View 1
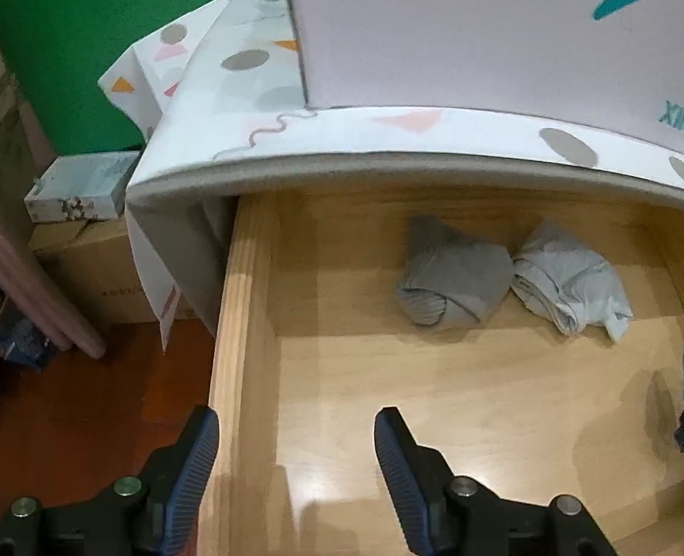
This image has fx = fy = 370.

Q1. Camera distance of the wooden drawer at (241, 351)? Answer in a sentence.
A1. It's about 153 millimeters away.

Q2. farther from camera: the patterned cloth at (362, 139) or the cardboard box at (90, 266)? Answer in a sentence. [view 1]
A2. The cardboard box, it's more distant.

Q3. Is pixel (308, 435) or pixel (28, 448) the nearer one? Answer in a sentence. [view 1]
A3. The closer one is pixel (308, 435).

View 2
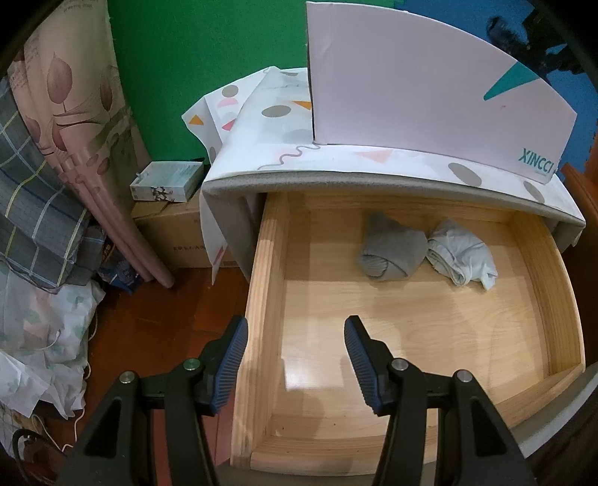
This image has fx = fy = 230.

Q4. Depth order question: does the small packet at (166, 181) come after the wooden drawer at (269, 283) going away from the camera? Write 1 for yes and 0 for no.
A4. 1

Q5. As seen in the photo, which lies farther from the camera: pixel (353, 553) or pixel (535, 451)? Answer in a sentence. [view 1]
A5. The farther one is pixel (535, 451).

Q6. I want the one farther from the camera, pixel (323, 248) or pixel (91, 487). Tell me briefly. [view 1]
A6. Probably pixel (91, 487).

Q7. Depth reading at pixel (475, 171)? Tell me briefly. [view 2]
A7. Somewhere near 130 millimeters.

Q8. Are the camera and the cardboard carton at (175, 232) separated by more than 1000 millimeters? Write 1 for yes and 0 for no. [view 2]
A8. 0

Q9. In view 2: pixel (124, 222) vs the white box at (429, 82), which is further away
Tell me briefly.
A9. Farther: pixel (124, 222)

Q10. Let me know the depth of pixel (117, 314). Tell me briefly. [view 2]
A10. Close to 553 millimeters.

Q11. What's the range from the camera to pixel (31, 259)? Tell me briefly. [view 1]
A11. 336 millimeters.

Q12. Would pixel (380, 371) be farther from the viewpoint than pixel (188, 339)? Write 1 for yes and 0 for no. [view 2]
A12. 0

